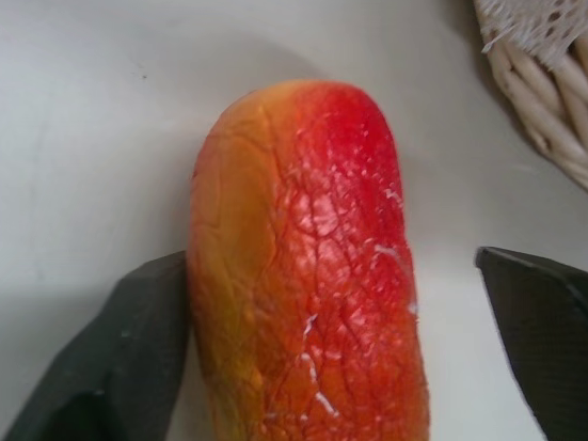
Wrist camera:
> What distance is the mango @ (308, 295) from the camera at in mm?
Approximately 66 mm.
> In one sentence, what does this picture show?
A wrinkled, red and orange object that looks like a mango or a model of one lies on a pale surface between two dark gripper fingers, with part of a wicker item in the top right corner.
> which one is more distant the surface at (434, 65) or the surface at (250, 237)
The surface at (434, 65) lies farther out.
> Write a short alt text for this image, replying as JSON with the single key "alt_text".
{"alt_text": "Close-up of a wrinkled red and orange mango-like object on a pale surface, with dark gripper fingers on either side and the edge of a woven item in the corner."}
